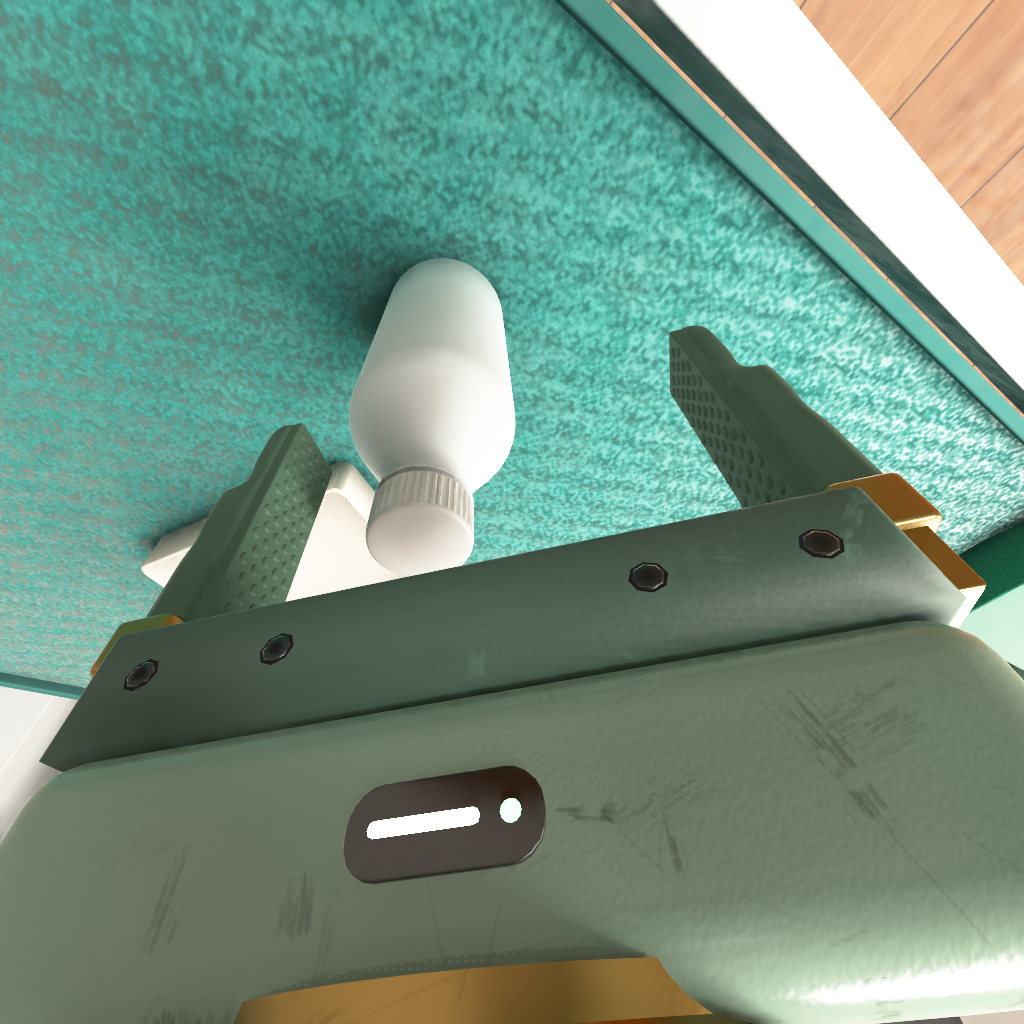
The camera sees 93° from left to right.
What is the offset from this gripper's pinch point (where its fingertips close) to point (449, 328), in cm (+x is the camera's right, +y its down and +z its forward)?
(-1.7, -3.9, 3.9)

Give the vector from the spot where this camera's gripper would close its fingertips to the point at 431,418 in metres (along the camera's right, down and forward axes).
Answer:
(-0.019, 0.001, 0.012)

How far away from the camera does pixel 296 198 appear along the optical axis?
0.244 metres

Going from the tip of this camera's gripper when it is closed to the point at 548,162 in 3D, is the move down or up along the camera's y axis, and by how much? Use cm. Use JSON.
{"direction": "up", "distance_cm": 14.1}

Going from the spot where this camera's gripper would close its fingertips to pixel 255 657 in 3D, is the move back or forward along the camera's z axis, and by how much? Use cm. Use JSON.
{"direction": "back", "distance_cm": 8.3}

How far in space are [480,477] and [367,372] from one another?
56 mm

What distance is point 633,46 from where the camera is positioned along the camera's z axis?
0.207 metres

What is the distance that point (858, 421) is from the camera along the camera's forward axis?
0.353 metres

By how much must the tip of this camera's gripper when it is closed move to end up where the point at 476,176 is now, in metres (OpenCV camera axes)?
(-0.010, -0.136, 0.093)

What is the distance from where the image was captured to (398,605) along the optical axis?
67 millimetres

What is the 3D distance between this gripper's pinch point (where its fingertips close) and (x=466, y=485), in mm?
25

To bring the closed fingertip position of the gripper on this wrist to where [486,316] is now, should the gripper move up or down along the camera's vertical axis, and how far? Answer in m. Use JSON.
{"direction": "up", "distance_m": 0.057}

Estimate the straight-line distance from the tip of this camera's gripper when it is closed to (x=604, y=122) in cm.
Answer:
18.2

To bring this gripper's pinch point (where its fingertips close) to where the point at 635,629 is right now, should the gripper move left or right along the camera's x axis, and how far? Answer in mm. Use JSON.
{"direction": "right", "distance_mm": 22}

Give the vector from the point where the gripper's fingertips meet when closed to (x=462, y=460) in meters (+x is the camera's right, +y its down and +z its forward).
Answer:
(-0.009, 0.015, 0.014)

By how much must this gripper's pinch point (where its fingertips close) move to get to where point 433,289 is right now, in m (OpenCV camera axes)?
(-0.028, -0.069, 0.072)

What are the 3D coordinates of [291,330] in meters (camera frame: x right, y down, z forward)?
(-0.131, -0.107, 0.287)

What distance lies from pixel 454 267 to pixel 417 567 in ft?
0.576

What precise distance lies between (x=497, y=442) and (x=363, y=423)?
1.91 inches

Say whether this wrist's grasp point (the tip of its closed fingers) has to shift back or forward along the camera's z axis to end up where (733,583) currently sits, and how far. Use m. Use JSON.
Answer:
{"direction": "back", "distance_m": 0.092}
